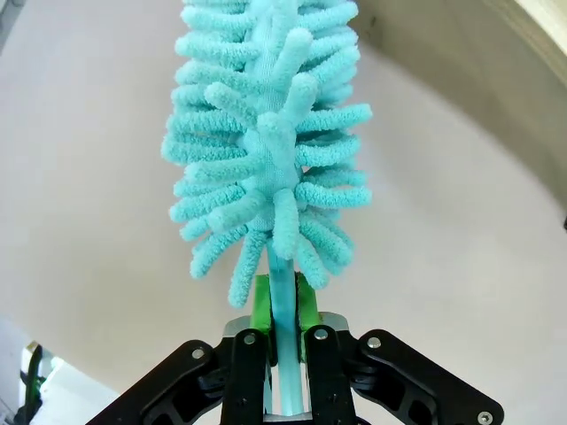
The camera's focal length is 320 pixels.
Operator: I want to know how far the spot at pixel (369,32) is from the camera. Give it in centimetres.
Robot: 21.7 centimetres
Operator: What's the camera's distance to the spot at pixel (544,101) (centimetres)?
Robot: 22.9 centimetres
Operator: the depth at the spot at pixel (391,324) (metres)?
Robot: 0.275 metres
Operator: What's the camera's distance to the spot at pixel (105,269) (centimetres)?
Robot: 25.5 centimetres
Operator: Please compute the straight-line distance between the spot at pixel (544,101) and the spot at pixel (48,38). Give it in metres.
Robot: 0.479 metres
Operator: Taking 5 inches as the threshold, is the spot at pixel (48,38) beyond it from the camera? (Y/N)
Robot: Y
